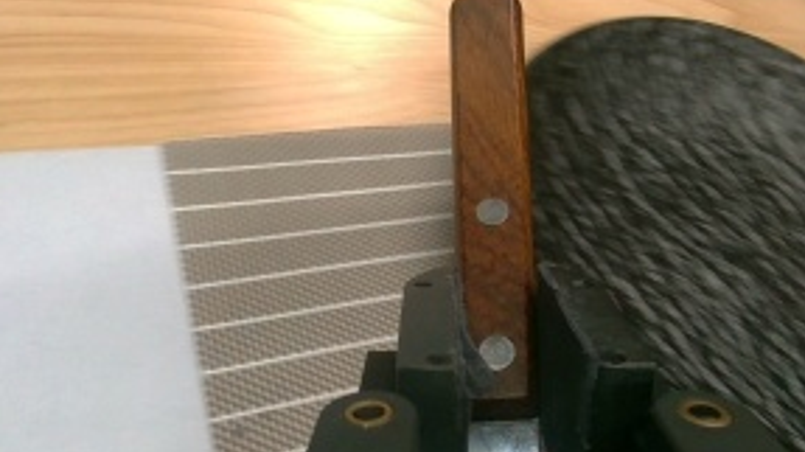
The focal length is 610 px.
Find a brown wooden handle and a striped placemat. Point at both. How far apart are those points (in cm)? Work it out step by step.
Brown wooden handle: pixel (489, 138), depth: about 10.6 cm
Striped placemat: pixel (312, 211), depth: about 18.6 cm
Offset in the image plane: about 4.6 cm
Depth offset = 18.6 - 10.6 = 8.0 cm
Total distance = sqrt(offset in the image plane^2 + depth offset^2) = sqrt(4.6^2 + 8.0^2) = 9.2 cm
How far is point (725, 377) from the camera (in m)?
0.188
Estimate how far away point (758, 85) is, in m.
0.240
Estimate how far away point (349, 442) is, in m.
0.066
